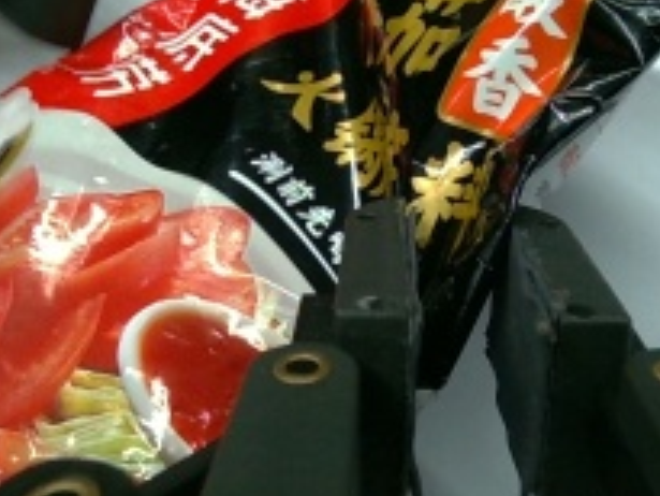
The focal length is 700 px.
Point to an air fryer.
There isn't an air fryer in this view.
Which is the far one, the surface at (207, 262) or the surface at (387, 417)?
The more distant is the surface at (207, 262).
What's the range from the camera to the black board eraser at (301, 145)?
I don't see any black board eraser in this image.
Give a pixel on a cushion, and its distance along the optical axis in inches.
I don't see the cushion anywhere in the frame.
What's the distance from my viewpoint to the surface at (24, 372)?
I'd say 4 inches.
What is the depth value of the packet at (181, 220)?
Roughly 4 inches.
